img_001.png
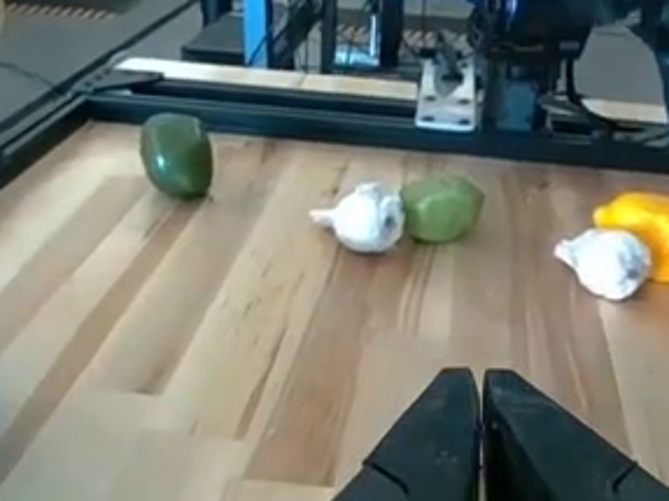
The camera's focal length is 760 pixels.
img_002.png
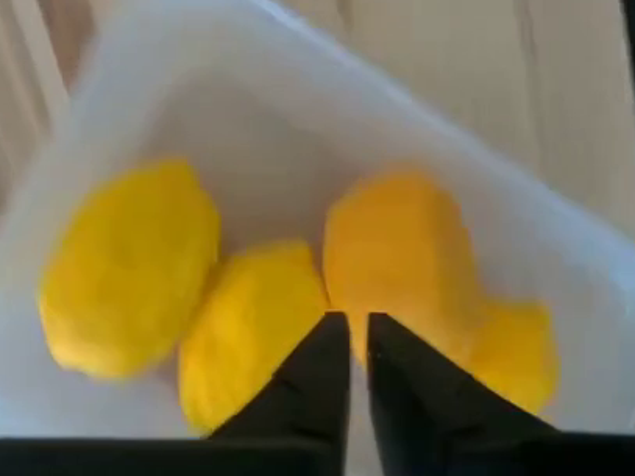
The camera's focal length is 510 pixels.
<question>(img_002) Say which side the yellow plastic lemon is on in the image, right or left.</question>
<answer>left</answer>
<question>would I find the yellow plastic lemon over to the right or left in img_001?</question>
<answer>right</answer>
